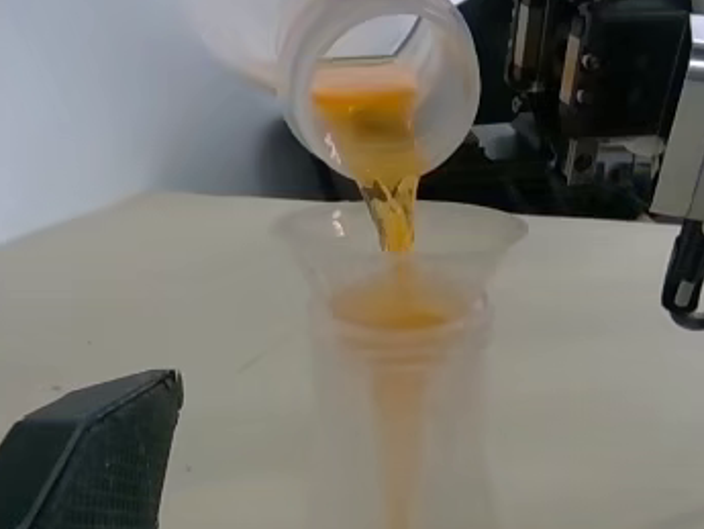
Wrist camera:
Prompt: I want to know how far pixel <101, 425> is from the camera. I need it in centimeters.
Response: 7.7 cm.

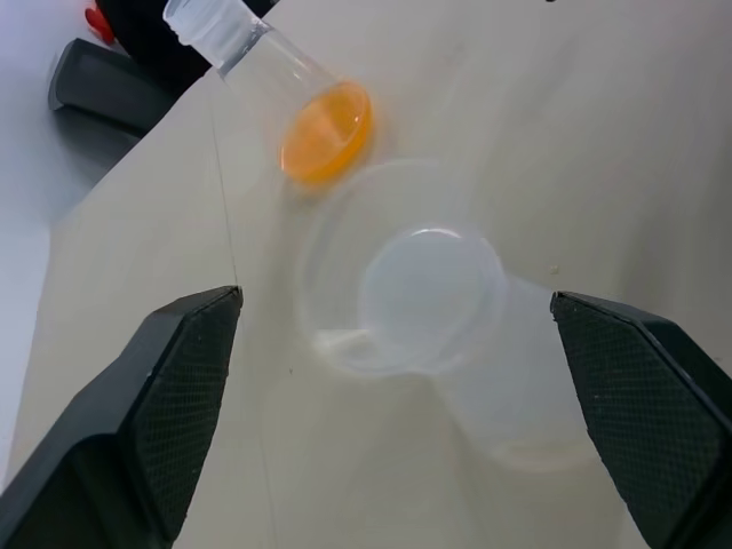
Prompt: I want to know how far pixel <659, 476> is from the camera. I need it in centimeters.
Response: 6.7 cm.

